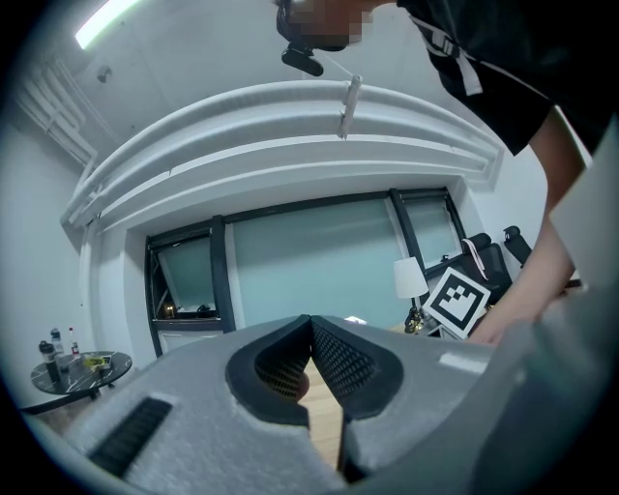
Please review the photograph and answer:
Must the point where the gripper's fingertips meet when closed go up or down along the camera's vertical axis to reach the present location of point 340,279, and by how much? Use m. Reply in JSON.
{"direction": "down", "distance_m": 0.235}

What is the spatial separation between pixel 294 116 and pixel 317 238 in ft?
3.021

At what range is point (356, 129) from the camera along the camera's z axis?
0.810m

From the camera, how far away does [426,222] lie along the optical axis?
1370 mm

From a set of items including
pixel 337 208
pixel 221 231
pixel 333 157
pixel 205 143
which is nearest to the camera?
pixel 205 143

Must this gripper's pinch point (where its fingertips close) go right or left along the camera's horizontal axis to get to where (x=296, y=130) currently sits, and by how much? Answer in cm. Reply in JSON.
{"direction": "left", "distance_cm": 9.2}

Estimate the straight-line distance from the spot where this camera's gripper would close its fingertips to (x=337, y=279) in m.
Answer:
1.145

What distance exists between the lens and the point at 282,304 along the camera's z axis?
1.144 metres

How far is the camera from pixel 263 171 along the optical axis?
101.0 cm

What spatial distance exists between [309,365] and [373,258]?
1.011 meters

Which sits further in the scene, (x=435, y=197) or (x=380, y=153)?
(x=435, y=197)

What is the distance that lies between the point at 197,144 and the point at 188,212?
562 mm

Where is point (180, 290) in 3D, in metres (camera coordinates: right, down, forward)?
(-1.375, 0.474, 1.222)

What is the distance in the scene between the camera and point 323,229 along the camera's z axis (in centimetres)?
129.6

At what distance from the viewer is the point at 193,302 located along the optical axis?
1.226 metres

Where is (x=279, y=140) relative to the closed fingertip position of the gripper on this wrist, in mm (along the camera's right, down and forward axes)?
(-219, -772, 752)

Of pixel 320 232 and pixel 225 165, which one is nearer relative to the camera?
pixel 225 165

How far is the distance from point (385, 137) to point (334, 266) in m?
1.175

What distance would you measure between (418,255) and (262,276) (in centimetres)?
143.0

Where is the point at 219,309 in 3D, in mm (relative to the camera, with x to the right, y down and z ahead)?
(-721, 508, 1001)

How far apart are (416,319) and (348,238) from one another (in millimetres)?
843

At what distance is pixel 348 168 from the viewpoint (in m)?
1.040

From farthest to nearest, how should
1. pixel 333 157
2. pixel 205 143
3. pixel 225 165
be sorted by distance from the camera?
pixel 333 157 > pixel 225 165 > pixel 205 143

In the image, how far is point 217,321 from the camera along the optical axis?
99.2cm

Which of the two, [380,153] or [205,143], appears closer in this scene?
[205,143]

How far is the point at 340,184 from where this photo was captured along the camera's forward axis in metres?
1.118

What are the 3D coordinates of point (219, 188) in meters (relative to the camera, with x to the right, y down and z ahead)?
(-0.676, -0.432, 0.948)
